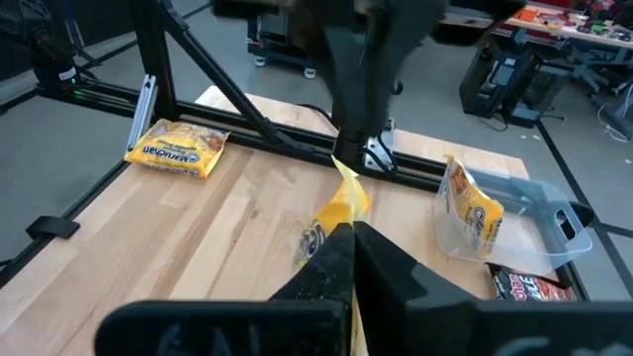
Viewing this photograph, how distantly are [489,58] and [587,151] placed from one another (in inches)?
41.72

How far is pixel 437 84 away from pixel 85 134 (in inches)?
109.74

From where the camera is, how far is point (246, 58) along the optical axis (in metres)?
2.771

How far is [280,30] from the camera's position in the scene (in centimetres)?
255.3

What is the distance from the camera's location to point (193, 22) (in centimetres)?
323.7

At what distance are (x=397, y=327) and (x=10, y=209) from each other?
75.24 inches

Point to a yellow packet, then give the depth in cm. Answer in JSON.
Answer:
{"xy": [473, 212], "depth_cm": 44.2}

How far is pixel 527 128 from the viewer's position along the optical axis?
103.09 inches

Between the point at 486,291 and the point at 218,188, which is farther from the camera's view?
the point at 218,188

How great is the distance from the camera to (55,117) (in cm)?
188.1

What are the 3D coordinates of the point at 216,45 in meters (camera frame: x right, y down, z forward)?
(-0.918, -1.211, 2.868)

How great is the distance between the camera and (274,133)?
59.2 centimetres

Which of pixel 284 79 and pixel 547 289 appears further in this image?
pixel 284 79

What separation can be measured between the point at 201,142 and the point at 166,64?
0.481ft

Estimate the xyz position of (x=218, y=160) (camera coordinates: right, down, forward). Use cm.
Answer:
(-18.1, -3.5, 57.9)

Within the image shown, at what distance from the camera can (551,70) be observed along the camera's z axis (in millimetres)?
2345

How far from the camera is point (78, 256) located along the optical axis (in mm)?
410

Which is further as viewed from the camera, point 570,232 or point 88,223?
point 570,232
